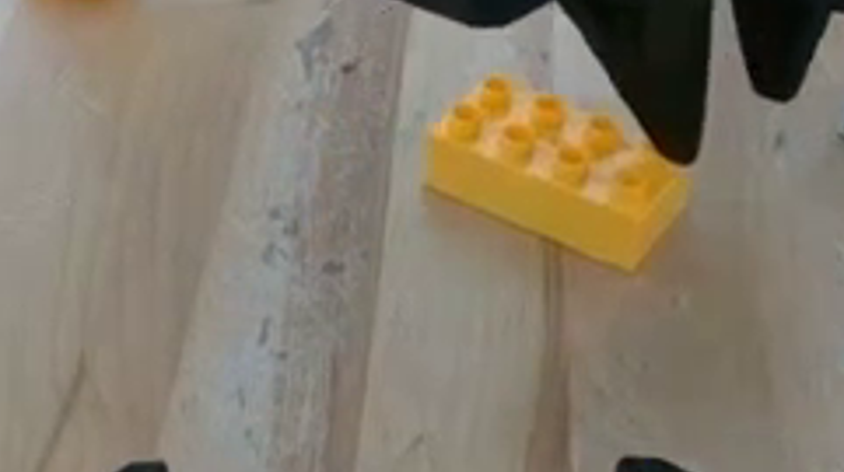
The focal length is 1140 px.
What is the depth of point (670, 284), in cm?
28.6
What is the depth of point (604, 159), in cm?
29.3
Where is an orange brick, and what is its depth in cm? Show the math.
Position in the image: (558, 173)
Edges: (438, 119), (674, 217)
Span in the image = sqrt((674 - 438)^2 + (217 - 119)^2) = 256 px
Actual span: about 6.6 cm
Distance = focal length * actual span / span in the image = 1140 * 6.6 / 256 = 29.4 cm
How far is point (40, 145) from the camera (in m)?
0.347
